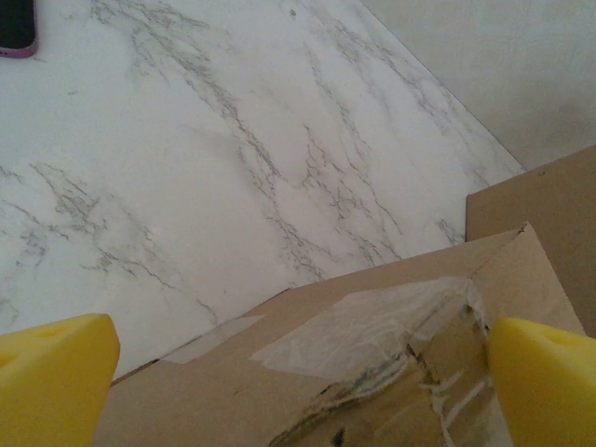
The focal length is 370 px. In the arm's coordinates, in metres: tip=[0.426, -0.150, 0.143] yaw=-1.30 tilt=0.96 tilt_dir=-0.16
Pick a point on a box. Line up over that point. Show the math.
Box: pixel (372, 372)
Where the gripper would land: (179, 337)
Error right in the image ≈ 0.004 m
Error up in the image ≈ -0.007 m
Image right, in the arm's axes = (cos(yaw), sin(yaw)) = (cos(-1.30), sin(-1.30)) = (0.267, -0.964)
Image up, in the arm's axes = (-sin(yaw), cos(yaw)) = (0.964, 0.267)
Move = error right × image right + error up × image up = 0.004 × (0.267, -0.964) + (-0.007) × (0.964, 0.267) = (-0.006, -0.006) m
Goal = tip + move = (0.426, -0.150) + (-0.006, -0.006) = (0.420, -0.156) m
Distance to move = √((-0.006)² + (-0.006)²) = 0.008 m
Already lined up (within 0.02 m)? 0.008 < 0.02, so yes
